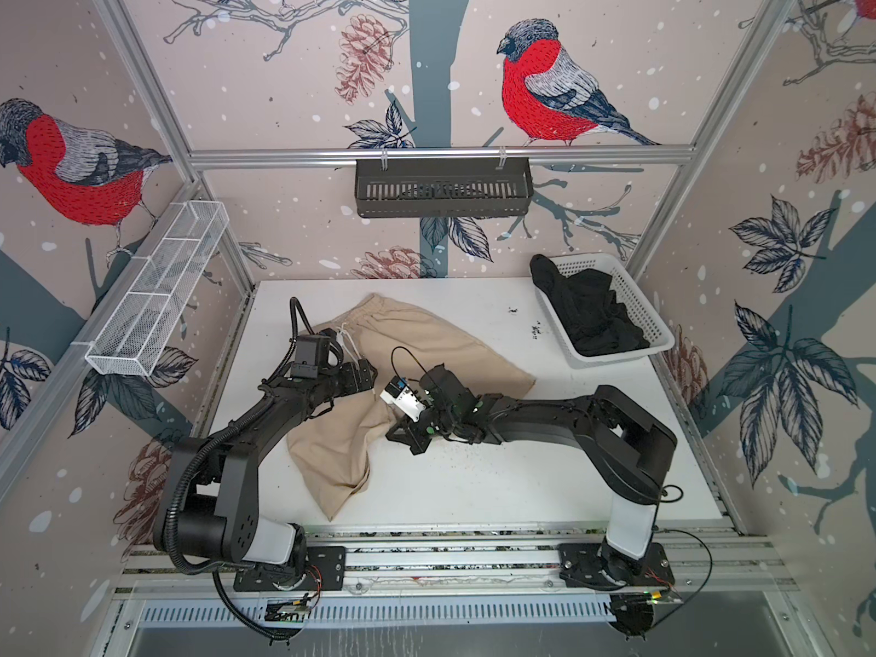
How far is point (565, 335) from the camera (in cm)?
97.2
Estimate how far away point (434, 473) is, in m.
0.860
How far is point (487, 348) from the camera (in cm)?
107.1
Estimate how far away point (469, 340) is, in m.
1.080
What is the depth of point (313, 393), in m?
0.669
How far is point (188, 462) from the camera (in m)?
0.427
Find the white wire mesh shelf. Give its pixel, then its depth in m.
(165, 267), 0.827 m
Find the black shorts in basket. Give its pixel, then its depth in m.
(586, 302), 1.100 m
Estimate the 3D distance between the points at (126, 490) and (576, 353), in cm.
98.0
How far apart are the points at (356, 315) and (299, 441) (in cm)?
37.8
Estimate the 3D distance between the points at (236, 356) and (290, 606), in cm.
59.7
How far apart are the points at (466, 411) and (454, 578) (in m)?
0.314
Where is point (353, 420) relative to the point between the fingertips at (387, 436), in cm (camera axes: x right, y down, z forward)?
-8.3, -1.6, 7.2
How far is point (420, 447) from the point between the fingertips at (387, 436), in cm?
11.2
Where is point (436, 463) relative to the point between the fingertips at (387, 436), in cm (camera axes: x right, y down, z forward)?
10.6, 6.8, 3.1
